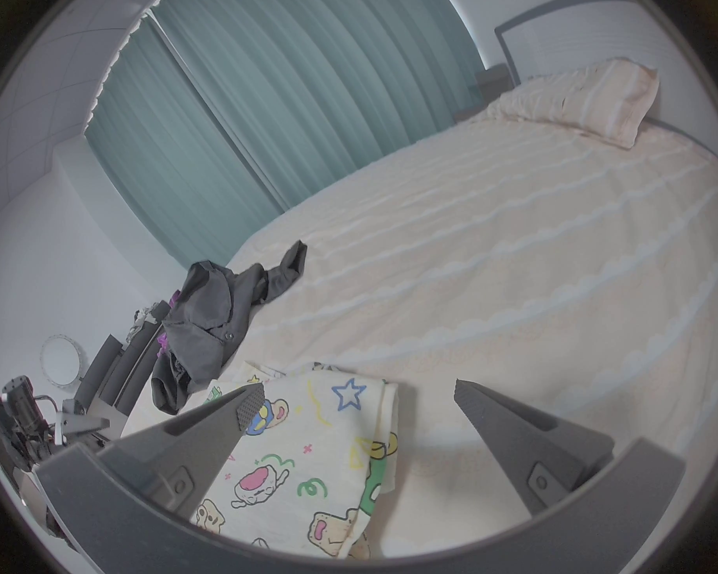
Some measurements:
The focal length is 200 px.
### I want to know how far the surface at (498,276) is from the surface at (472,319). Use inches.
about 2.1 in

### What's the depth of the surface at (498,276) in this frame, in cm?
about 17.0 cm

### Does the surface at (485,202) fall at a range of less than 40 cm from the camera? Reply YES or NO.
YES

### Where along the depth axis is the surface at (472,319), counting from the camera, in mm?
about 157 mm

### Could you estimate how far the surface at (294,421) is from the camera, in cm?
about 13.5 cm

